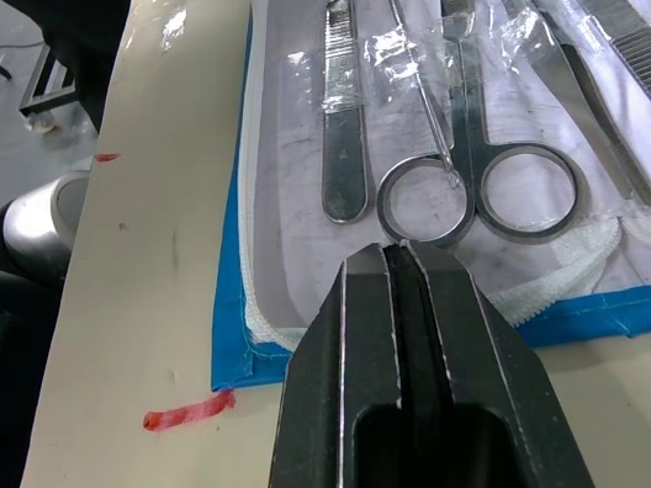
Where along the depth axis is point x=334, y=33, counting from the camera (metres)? 0.153
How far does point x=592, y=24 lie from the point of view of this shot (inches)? 4.8
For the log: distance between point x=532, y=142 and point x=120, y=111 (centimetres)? 13.2
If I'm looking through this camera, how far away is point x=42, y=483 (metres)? 0.099
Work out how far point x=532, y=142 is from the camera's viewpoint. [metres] 0.108
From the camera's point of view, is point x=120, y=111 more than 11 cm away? yep
